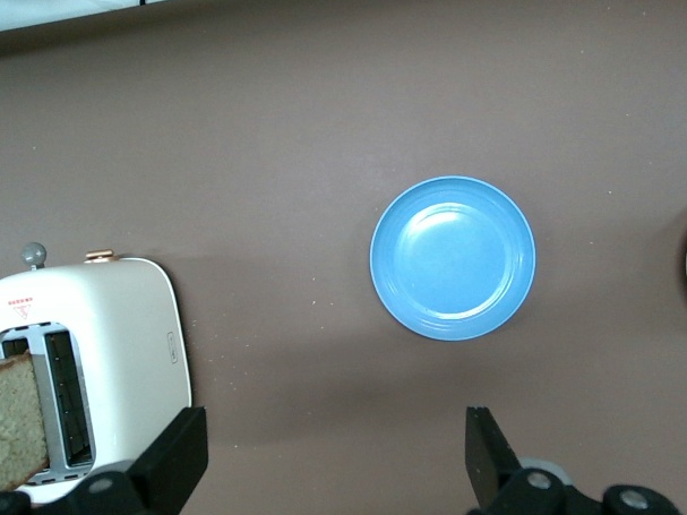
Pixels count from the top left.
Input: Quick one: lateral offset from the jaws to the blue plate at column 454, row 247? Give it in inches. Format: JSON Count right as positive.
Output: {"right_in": 4.7}
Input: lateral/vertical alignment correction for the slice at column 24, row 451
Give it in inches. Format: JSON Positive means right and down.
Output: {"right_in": -11.8, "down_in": 5.5}
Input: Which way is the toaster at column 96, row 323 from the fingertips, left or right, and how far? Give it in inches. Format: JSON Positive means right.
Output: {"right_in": -9.8}
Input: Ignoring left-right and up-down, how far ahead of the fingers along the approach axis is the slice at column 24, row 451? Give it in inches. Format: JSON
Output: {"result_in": 8.6}
